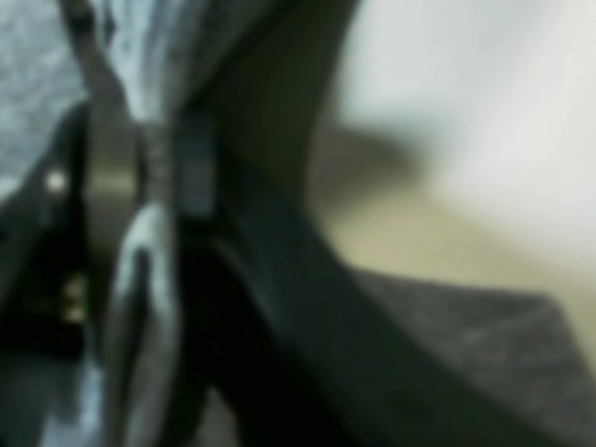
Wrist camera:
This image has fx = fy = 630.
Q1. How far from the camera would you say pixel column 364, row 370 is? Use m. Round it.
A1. It's about 0.07 meters away.

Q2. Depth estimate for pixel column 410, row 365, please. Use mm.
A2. Maybe 71 millimeters.

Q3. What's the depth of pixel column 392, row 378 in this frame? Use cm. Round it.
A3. About 7 centimeters from the camera.

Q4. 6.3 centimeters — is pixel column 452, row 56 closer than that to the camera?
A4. no

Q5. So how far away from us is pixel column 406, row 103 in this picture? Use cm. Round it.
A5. The camera is 12 centimeters from pixel column 406, row 103.

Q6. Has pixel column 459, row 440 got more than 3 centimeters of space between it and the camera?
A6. yes

